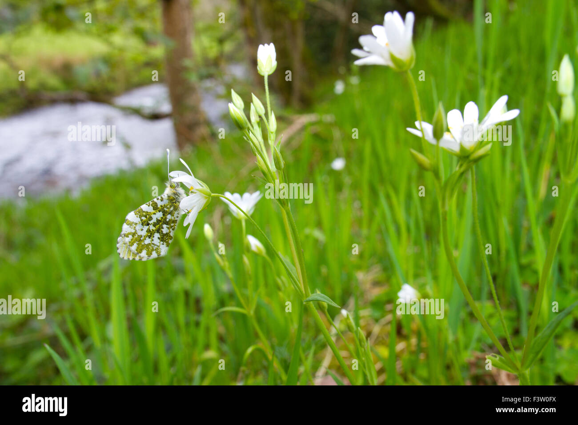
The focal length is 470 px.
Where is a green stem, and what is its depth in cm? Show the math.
Position in the image: (485, 260)
Edges: (471, 168), (518, 366)
Span in pixels = √((518 - 471)² + (366 - 168)²) = 204 px
True span ≈ 5.2 cm
Distance from the camera = focal length · true span / span in pixels = 470 · 5.2 / 204 = 12.0 cm
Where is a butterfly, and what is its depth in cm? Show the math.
Position in the image: (150, 225)
Edges: (126, 259), (178, 184)
Span in pixels = √((178 - 126)² + (259 - 184)²) = 91 px
True span ≈ 2.6 cm
Distance from the camera = focal length · true span / span in pixels = 470 · 2.6 / 91 = 13.4 cm
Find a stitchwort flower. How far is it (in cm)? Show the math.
Position in the image: (193, 196)
Edges: (181, 158), (188, 237)
Span in pixels = √((188 - 181)² + (237 - 158)²) = 79 px
True span ≈ 2.2 cm
Distance from the camera = focal length · true span / span in pixels = 470 · 2.2 / 79 = 13.1 cm
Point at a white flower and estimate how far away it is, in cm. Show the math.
Position in the image: (466, 126)
Edges: (412, 134), (518, 109)
Span in pixels = √((518 - 412)² + (134 - 109)²) = 109 px
True span ≈ 2.8 cm
Distance from the camera = focal length · true span / span in pixels = 470 · 2.8 / 109 = 12.1 cm
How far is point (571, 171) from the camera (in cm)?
11.5
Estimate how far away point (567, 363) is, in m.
0.182
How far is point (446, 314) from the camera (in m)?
0.192
